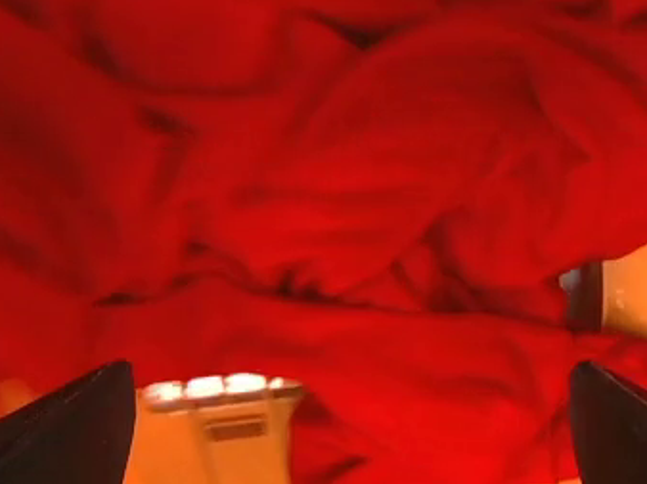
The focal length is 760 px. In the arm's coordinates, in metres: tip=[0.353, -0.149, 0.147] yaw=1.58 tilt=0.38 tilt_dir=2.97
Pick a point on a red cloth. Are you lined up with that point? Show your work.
Red cloth: pixel (274, 92)
Spot straight below the gripper: (332, 217)
Error right in the picture ≈ -0.016 m
Error up in the picture ≈ 0.034 m
Picture right, in the arm's axes = (cos(yaw), sin(yaw)) = (cos(1.58), sin(1.58)) = (-0.009, 1.000)
Picture up, in the arm's axes = (-sin(yaw), cos(yaw)) = (-1.000, -0.009)
Move = error right · picture right + error up · picture up = -0.016 · (-0.009, 1.000) + 0.034 · (-1.000, -0.009) = (-0.034, -0.016) m
Goal = tip + move = (0.353, -0.149) + (-0.034, -0.016) = (0.319, -0.165) m
Distance to move = √((-0.034)² + (-0.016)²) = 0.038 m
Lined up (within 0.02 m)? 0.038 ≥ 0.02, so no
